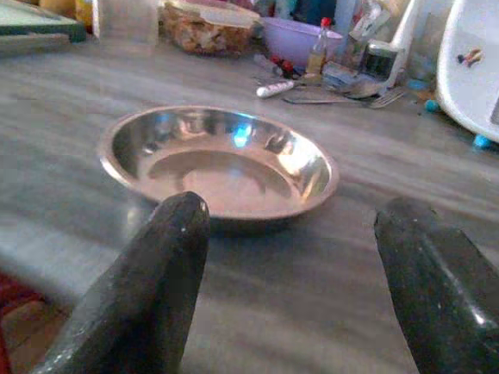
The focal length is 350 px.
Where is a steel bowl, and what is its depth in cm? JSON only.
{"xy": [219, 165], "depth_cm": 23.9}
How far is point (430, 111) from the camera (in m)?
0.487
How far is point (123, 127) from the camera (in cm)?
20.8
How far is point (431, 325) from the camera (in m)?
0.068
